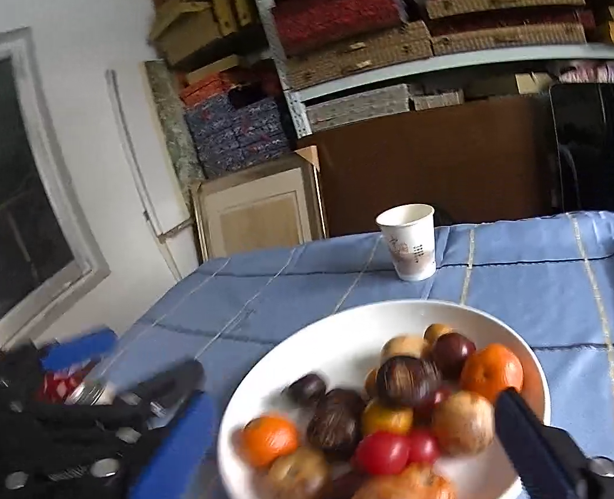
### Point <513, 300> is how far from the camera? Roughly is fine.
It's 1 ft away.

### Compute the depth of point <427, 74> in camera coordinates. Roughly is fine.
About 4 ft.

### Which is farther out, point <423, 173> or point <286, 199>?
Point <286, 199> is the farther one.

